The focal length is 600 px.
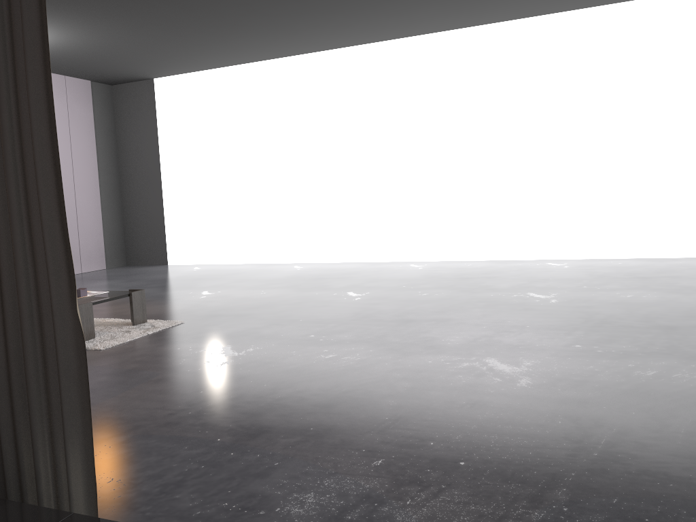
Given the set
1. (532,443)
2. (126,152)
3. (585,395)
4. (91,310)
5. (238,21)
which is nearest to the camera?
(532,443)

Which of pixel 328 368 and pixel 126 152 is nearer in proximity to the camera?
pixel 328 368

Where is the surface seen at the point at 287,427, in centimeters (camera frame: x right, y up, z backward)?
(-25, -81, -247)

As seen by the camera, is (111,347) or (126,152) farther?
(126,152)

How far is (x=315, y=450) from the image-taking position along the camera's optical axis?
7.33 ft

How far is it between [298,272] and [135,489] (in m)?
5.69

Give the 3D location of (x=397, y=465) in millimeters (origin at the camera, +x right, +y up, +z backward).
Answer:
(172, -806, -2067)

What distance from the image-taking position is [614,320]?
403cm

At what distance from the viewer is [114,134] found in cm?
998

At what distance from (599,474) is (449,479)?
0.48m

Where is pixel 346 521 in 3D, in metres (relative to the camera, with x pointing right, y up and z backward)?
(0.00, -0.84, -1.73)

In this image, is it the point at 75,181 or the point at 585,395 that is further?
the point at 75,181

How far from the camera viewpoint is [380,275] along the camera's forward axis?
22.9 ft

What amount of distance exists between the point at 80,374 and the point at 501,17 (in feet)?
23.1

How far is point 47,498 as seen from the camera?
4.97 ft

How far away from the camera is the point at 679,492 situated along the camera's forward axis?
70.2 inches

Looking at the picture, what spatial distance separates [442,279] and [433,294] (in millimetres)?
973

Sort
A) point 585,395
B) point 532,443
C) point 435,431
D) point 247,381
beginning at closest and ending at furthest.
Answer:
1. point 532,443
2. point 435,431
3. point 585,395
4. point 247,381

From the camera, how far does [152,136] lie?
9.74 meters

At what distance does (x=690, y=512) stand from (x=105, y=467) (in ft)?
6.26

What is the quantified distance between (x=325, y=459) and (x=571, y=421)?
98cm

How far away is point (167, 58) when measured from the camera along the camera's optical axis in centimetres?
836

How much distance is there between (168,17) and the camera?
657cm
